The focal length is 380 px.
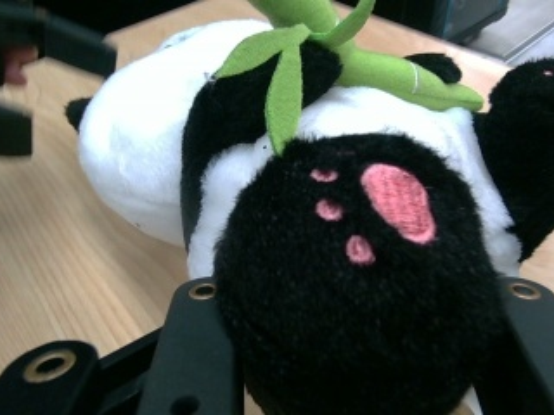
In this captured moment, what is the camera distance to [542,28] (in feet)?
5.35

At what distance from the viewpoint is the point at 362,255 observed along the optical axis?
0.06m

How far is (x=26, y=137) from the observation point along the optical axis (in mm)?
165

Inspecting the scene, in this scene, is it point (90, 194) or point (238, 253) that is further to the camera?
point (90, 194)

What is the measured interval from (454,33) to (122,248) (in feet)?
5.32

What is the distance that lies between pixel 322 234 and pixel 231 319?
23 mm

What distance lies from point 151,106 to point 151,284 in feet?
0.39

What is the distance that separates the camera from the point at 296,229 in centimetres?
6.8

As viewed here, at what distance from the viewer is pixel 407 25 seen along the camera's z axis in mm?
1327

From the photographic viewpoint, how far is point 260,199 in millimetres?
76

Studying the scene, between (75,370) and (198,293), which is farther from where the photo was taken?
(198,293)

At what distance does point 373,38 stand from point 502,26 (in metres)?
1.72

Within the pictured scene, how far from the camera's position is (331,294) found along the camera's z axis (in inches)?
2.38

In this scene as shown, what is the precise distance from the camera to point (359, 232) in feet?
0.21

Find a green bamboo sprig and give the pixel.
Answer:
[284, 94]

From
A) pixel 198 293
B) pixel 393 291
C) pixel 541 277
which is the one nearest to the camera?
pixel 393 291

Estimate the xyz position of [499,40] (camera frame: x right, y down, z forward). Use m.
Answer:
(0.995, -0.749, 1.590)

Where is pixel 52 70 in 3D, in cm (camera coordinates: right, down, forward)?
(-24.5, -15.2, 43.5)
